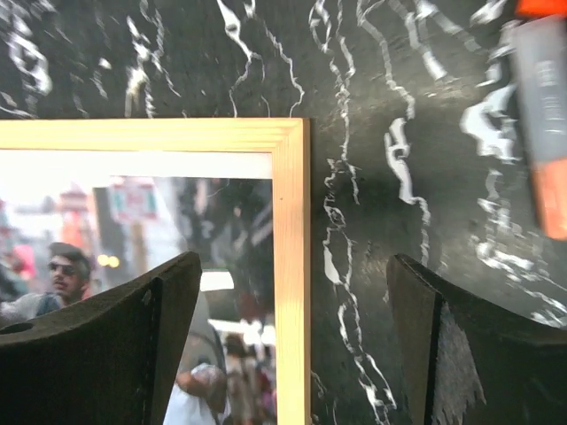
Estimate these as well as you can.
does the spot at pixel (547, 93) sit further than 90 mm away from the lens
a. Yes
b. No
a
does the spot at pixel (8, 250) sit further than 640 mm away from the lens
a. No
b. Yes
a
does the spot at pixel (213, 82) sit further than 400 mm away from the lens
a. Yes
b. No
b
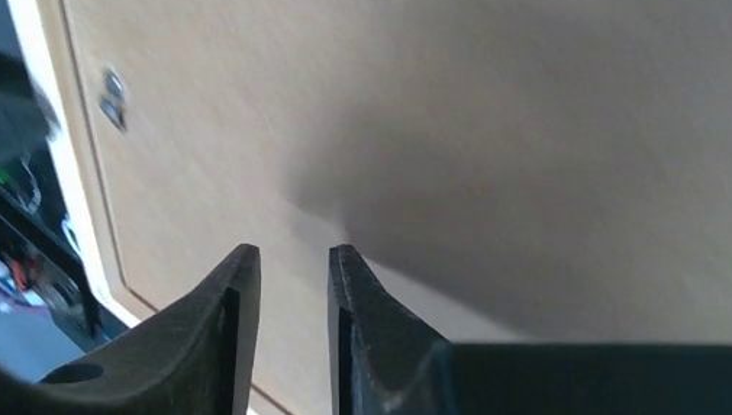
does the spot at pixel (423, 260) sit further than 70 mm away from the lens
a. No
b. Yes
b
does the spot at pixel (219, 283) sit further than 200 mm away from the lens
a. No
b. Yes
a
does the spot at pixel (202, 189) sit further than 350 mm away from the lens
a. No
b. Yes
a
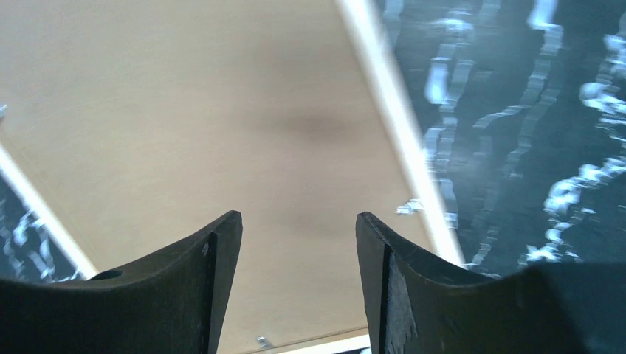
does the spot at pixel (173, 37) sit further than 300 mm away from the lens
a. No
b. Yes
a
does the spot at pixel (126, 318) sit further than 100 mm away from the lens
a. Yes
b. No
b
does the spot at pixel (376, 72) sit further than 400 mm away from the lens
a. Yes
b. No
b
